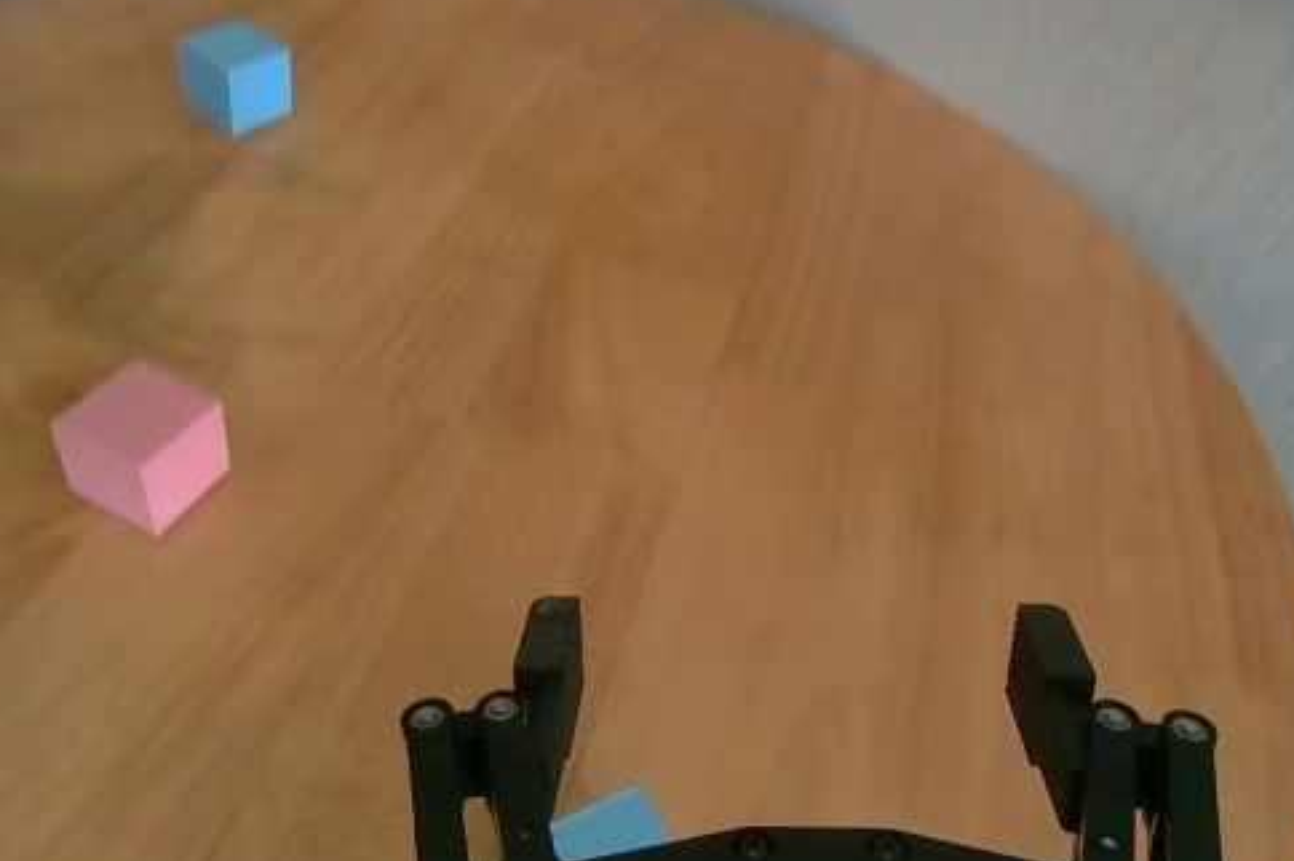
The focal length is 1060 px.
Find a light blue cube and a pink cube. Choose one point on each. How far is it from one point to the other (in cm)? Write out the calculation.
Light blue cube: pixel (233, 68), depth ≈ 40.8 cm
Pink cube: pixel (140, 442), depth ≈ 28.1 cm
Difference across the image ≈ 13.9 cm
Depth difference = 40.8 - 28.1 = 12.7 cm
Total distance = √(difference across the image² + depth difference²) = √(13.9² + 12.7²) = 18.8 cm
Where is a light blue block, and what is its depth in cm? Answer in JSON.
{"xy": [613, 824], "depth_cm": 23.9}
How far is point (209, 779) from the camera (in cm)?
25.4
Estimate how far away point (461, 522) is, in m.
0.323
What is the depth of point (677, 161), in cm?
48.7
